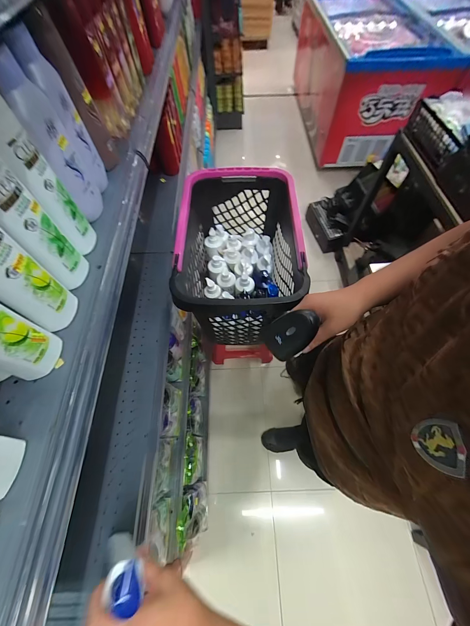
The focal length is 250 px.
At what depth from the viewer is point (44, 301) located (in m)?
0.310

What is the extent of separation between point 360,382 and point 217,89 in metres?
2.808

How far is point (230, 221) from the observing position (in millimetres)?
1066

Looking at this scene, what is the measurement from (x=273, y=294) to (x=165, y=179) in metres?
0.655

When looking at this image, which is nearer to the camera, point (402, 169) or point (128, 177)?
point (128, 177)

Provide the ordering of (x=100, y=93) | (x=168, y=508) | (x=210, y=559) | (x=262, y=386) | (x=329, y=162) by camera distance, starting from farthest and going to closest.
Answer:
(x=329, y=162) → (x=262, y=386) → (x=210, y=559) → (x=168, y=508) → (x=100, y=93)

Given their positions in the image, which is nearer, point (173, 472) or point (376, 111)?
point (173, 472)

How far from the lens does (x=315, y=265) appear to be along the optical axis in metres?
1.753

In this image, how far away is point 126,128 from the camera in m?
0.567

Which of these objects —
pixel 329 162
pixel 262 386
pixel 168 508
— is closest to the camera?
pixel 168 508

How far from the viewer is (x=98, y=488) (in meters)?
0.541

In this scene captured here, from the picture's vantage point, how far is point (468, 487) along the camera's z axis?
0.600 feet

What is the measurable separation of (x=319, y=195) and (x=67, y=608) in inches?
89.84

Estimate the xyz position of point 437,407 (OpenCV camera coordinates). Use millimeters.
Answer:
(176, 82, 215)

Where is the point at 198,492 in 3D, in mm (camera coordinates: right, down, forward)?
(-136, 661, 910)

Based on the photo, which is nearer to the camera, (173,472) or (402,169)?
(173,472)

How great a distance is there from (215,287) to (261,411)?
0.796 metres

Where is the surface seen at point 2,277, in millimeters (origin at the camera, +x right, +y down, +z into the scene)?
(-243, -38, 257)

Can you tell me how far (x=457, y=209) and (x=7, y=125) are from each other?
3.529 feet

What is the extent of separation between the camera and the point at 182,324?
103.3cm

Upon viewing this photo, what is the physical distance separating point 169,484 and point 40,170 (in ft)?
2.988

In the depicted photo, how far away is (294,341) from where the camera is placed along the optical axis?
1.307ft

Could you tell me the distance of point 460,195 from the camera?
2.613ft
